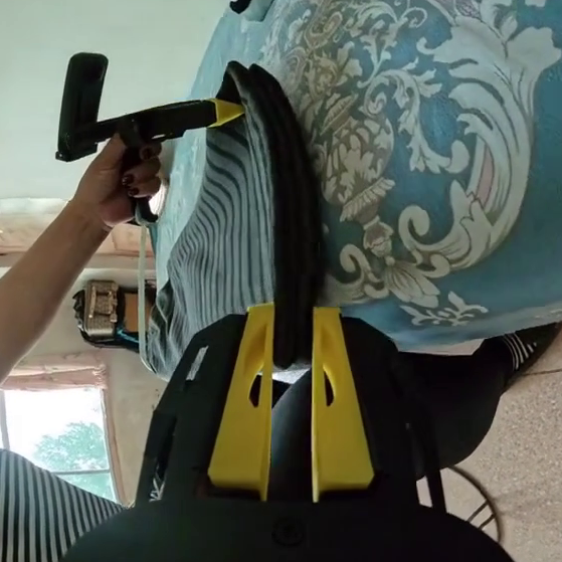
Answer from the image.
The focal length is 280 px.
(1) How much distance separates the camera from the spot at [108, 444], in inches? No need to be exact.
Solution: 115 in, roughly.
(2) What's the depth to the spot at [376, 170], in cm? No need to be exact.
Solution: It's about 17 cm away.
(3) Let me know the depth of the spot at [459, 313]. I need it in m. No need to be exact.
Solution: Its depth is about 0.17 m.
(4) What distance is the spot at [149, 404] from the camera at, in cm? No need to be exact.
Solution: The depth is 331 cm.
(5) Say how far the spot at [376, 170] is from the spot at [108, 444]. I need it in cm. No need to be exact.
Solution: My estimate is 424 cm.
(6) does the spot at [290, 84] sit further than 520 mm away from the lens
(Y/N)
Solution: N
